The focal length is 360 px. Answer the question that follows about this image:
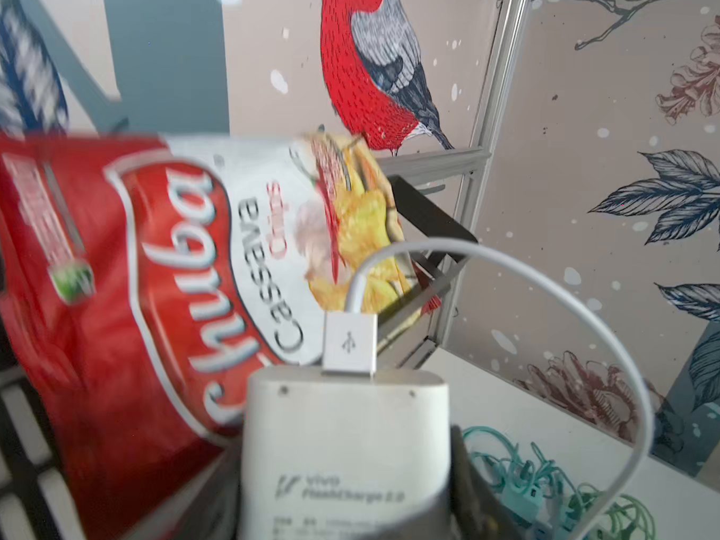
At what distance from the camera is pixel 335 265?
241 millimetres

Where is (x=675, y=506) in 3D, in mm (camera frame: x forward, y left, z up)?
(595, -480, -335)

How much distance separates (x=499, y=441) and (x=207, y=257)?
2.070 feet

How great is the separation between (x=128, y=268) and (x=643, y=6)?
30.00 inches

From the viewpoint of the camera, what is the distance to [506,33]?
2.109ft

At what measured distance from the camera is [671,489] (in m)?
0.619

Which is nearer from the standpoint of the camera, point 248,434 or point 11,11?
point 248,434

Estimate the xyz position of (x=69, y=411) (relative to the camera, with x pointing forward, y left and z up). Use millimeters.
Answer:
(135, 112, -51)

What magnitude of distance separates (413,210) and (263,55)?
21.4 centimetres

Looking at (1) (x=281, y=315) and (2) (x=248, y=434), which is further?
(1) (x=281, y=315)

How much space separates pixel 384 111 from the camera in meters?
0.468

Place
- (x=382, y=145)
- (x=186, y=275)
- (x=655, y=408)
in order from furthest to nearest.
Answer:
(x=655, y=408)
(x=382, y=145)
(x=186, y=275)

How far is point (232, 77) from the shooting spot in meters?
0.278

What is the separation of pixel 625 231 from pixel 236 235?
2.302 ft

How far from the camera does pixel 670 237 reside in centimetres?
61.5

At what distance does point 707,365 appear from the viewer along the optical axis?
647 millimetres

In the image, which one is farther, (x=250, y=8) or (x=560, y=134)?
(x=560, y=134)

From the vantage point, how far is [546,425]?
0.697 metres

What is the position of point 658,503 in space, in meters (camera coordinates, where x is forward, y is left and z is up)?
(0.595, -0.454, -0.331)

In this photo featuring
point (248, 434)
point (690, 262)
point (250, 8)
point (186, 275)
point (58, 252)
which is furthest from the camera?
point (690, 262)

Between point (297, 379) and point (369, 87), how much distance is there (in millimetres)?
416

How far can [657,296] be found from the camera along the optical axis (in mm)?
652

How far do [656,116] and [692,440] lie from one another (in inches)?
21.33
